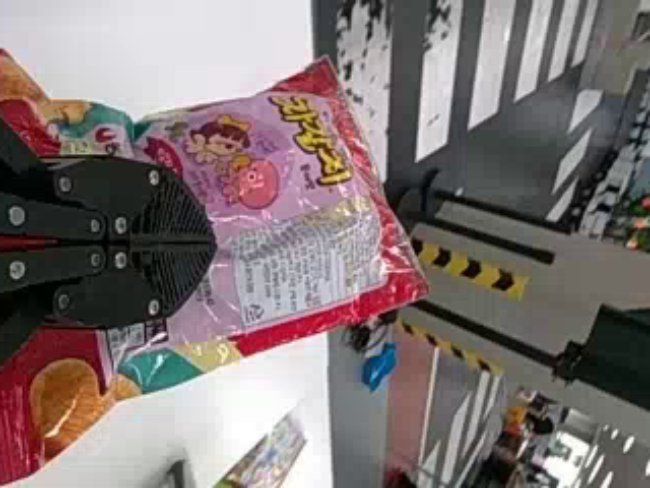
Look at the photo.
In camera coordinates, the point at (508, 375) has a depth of 2.63 m.
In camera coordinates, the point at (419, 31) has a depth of 2.17 m.
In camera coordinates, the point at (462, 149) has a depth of 3.12 m.
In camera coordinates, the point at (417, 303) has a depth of 1.83 m.
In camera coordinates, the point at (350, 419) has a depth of 3.11 m.
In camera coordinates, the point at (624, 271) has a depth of 2.43 m.
